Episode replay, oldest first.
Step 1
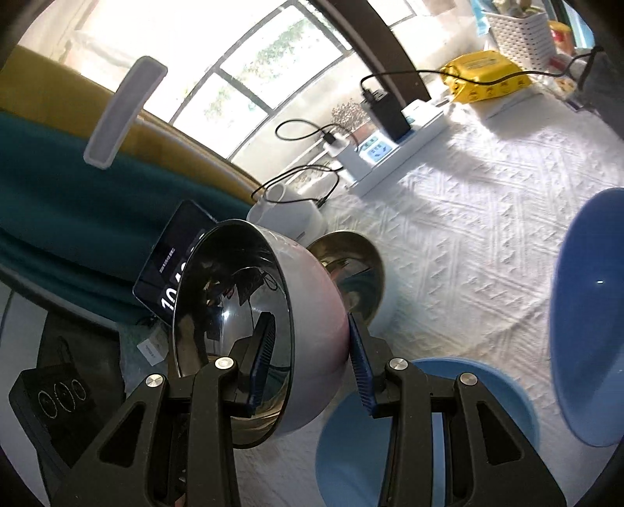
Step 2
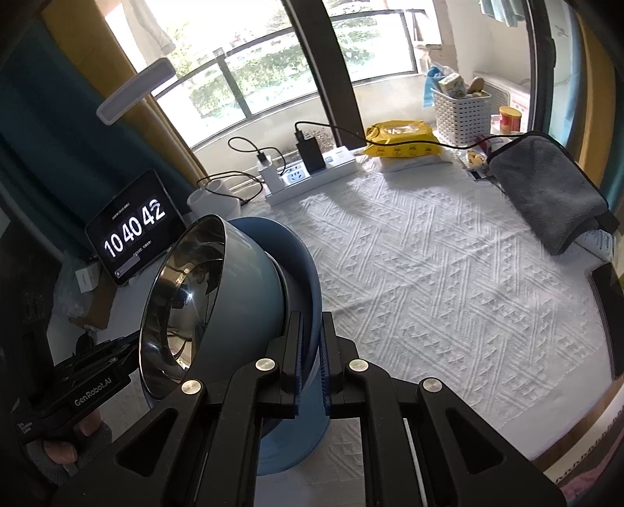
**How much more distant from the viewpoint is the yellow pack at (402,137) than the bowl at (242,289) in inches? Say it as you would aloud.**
ten inches

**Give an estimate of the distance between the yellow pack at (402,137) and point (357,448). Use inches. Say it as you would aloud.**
eighteen inches

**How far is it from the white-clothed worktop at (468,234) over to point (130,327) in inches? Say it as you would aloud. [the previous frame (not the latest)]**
twenty-four inches

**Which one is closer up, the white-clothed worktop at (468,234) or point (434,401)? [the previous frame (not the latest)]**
point (434,401)

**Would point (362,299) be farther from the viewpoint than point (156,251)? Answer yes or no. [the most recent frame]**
no

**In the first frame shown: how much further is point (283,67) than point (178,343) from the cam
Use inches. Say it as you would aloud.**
forty-eight inches

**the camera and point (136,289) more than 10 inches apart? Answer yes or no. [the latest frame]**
yes

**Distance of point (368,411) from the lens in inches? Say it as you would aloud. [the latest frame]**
two inches

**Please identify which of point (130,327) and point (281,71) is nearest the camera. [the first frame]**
point (130,327)

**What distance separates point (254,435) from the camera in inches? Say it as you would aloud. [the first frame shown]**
four inches

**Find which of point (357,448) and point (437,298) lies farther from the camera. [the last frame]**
point (437,298)

